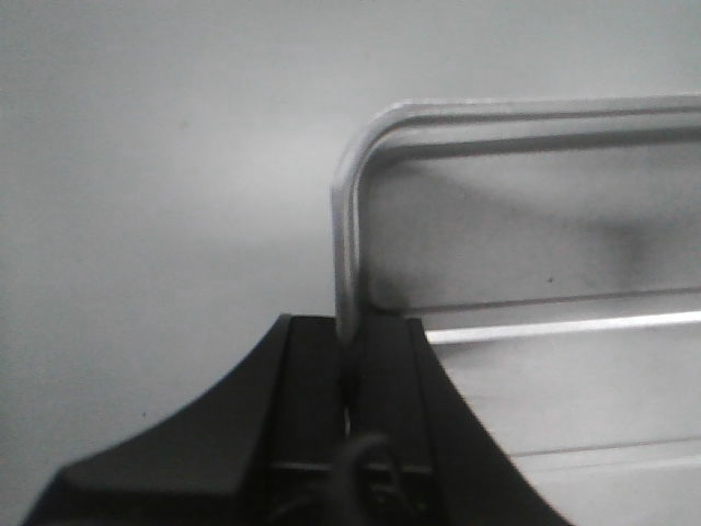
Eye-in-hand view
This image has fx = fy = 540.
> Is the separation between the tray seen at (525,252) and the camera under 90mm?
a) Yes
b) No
b)
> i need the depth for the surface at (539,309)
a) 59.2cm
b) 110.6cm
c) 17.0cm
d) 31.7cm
c)
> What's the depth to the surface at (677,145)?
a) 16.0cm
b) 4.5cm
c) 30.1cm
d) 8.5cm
a)
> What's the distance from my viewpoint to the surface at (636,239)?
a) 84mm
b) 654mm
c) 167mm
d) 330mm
c)
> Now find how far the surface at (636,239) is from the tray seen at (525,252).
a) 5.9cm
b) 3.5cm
b)
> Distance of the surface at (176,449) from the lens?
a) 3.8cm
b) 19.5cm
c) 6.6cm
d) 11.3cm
c)
